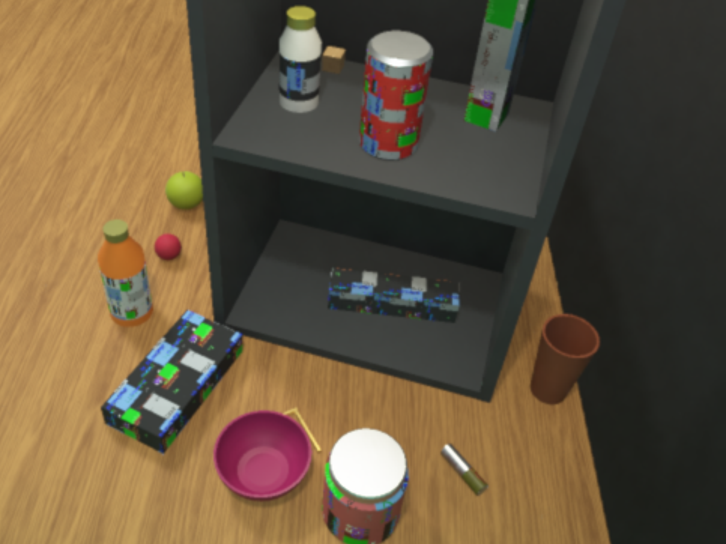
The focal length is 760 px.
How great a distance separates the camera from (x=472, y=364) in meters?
1.018

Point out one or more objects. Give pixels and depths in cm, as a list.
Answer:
- box (173,380): 93.5 cm
- bottle (124,275): 96.4 cm
- can (394,93): 75.7 cm

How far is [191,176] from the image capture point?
118.0 cm

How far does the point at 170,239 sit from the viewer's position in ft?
3.619

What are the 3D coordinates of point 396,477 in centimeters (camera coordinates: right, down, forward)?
(3.3, 20.9, 79.0)

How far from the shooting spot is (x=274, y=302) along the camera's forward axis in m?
1.064

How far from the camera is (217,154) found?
2.709 ft

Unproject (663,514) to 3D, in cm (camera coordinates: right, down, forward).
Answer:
(46.9, 37.9, 122.8)

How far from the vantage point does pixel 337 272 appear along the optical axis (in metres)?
1.062

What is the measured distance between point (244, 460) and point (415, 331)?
0.293 metres

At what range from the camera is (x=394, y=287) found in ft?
3.447

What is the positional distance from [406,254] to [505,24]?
0.440 meters

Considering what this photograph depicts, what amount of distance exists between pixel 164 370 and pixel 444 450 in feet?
1.166

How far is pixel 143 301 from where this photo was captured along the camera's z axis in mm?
1016
